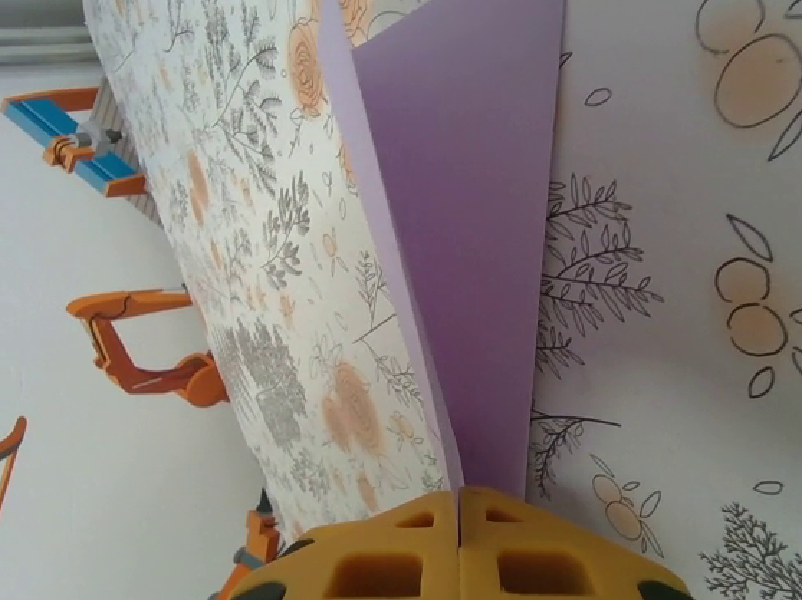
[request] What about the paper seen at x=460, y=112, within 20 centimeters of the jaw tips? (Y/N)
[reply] Y
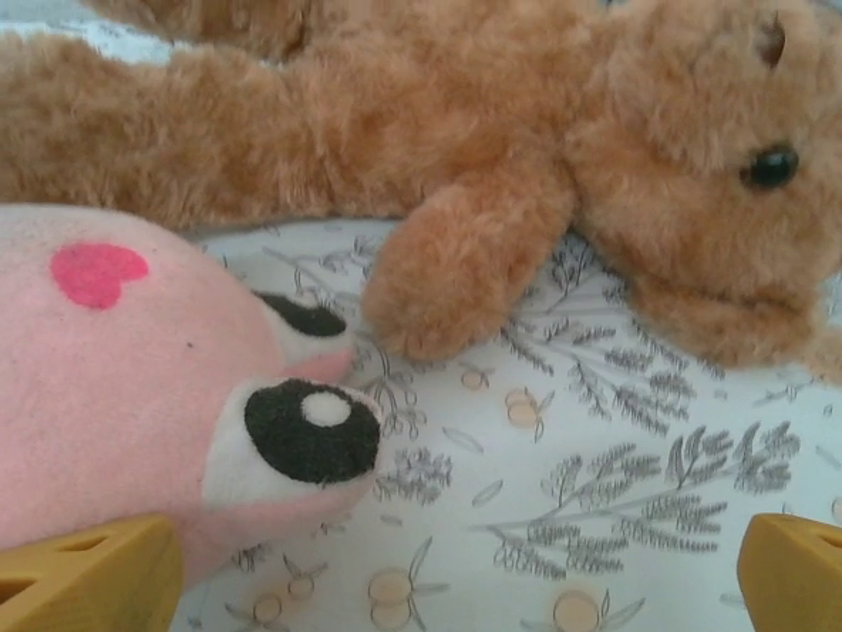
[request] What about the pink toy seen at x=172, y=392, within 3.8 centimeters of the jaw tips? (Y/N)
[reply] N
